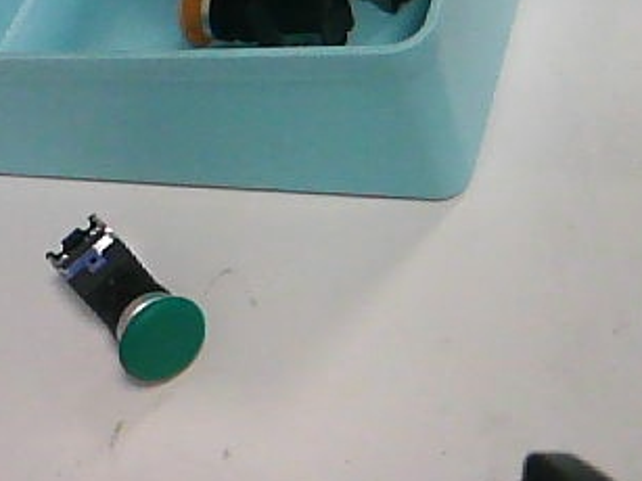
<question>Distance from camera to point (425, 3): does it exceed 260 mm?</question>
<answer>Yes</answer>
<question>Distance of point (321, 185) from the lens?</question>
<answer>428 mm</answer>
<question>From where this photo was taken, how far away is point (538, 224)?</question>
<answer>394 mm</answer>
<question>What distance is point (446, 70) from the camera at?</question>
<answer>352 mm</answer>
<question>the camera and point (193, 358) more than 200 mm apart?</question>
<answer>Yes</answer>
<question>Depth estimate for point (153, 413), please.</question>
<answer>405 mm</answer>
